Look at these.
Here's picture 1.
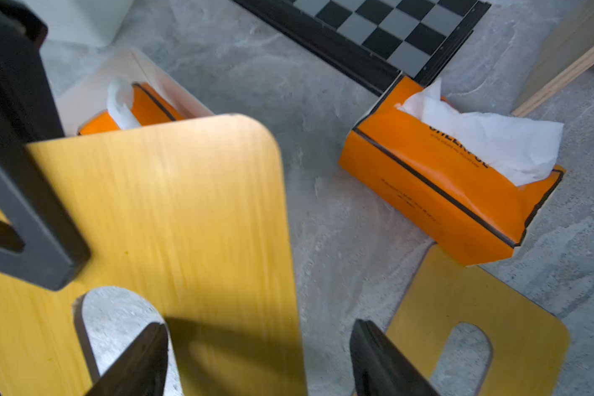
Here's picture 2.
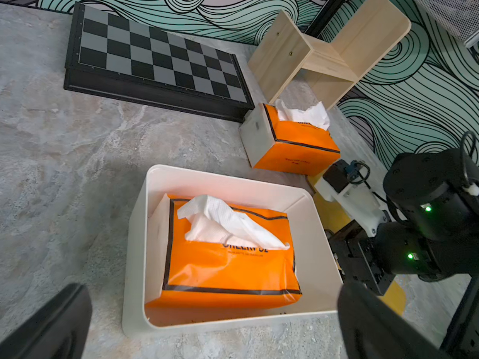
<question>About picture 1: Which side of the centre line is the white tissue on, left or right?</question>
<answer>Right</answer>
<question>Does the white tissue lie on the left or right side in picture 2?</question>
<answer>Right</answer>
